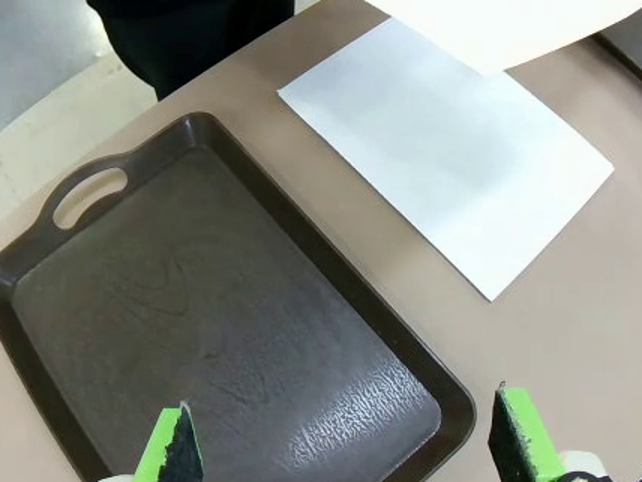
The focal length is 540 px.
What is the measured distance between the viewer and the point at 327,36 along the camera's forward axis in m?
0.58

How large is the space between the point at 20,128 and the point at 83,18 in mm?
526

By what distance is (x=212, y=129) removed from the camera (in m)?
0.51

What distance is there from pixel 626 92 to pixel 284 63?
1.316 ft

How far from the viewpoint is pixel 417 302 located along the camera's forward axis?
463 millimetres

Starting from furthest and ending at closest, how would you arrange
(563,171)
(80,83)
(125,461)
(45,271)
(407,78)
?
(80,83) > (407,78) > (563,171) > (45,271) > (125,461)

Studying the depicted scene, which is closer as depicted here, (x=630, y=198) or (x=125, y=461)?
(x=125, y=461)

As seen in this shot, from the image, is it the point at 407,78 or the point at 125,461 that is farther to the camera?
the point at 407,78

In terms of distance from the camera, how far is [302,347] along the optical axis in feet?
1.46

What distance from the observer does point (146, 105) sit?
5.398ft

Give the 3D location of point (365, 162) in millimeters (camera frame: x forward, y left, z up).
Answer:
(516, -43, 75)

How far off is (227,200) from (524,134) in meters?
0.31

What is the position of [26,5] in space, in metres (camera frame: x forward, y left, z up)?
(1.893, 1.236, 0.991)

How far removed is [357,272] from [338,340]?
59 millimetres

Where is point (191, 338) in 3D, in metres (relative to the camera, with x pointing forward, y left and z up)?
(0.450, 0.111, -0.084)

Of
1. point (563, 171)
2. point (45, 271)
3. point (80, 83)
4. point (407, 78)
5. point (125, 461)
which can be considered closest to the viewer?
point (125, 461)

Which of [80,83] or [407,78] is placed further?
[80,83]

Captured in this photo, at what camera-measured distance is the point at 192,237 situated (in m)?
0.48

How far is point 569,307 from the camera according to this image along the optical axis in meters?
0.46

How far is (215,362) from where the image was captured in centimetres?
44.1

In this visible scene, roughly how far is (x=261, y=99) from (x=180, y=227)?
161 mm

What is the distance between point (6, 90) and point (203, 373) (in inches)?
69.80

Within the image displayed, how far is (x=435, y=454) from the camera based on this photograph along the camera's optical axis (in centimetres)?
39.8
